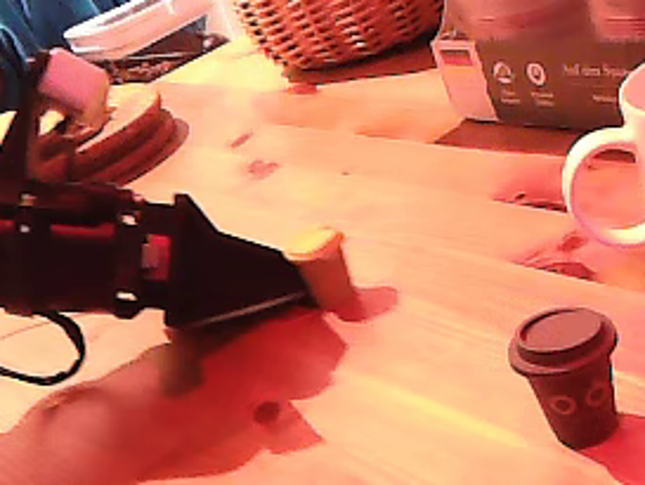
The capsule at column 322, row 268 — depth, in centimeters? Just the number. 52.1
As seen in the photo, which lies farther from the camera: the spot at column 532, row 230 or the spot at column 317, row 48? spot at column 317, row 48
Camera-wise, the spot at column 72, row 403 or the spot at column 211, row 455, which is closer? spot at column 211, row 455
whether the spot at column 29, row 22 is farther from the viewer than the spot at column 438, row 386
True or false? true
